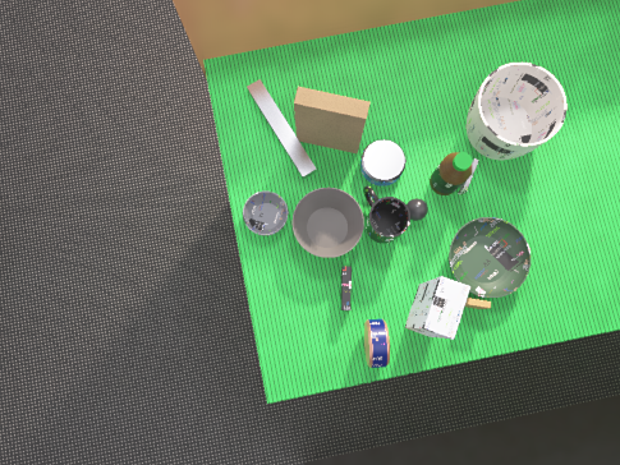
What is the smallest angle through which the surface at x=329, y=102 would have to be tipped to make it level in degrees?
1°
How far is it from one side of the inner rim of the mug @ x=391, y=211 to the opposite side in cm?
6.6 cm
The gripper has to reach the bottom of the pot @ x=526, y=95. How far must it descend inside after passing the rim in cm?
10.5 cm
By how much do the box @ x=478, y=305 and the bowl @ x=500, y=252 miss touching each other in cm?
0.8 cm
